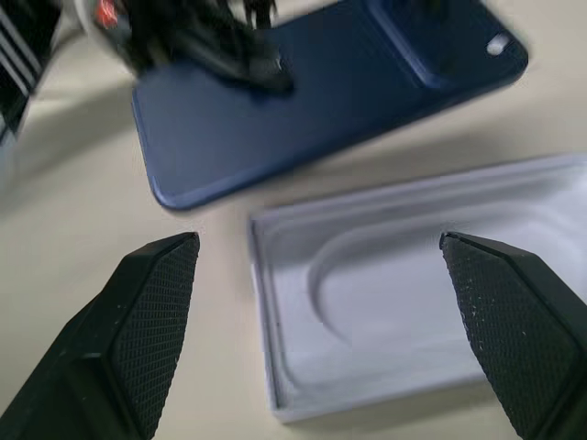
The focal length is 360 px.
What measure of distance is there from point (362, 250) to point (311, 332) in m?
0.051

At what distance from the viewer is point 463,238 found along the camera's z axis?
3.65 inches

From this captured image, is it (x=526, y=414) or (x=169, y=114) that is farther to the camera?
(x=169, y=114)

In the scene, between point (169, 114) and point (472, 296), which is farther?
point (169, 114)

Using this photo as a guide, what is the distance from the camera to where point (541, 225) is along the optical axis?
18.7 cm

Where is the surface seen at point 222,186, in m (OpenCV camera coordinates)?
(-0.026, -0.013, 0.144)

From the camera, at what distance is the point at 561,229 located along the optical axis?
18.5 cm

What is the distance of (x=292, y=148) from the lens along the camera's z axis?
14.6cm

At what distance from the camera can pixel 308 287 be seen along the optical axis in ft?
0.590

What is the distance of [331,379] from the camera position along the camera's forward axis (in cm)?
15.2

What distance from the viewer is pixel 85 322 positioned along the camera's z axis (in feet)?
0.199

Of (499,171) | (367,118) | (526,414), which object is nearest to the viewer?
(526,414)

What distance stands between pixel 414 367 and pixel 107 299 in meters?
0.131

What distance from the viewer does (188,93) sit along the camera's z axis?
16.6 centimetres

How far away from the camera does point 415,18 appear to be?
0.164m

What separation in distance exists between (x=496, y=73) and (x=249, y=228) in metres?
0.136

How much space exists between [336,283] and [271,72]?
10.4cm

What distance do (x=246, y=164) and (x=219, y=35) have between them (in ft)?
0.221

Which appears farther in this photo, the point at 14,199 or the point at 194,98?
the point at 14,199

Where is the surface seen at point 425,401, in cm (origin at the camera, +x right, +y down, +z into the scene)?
(5.4, 7.3, 14.3)

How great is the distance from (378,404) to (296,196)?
0.117 m

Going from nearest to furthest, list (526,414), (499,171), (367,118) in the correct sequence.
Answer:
(526,414) < (367,118) < (499,171)

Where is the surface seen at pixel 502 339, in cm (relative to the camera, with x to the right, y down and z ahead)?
(4.4, 2.5, 7.4)
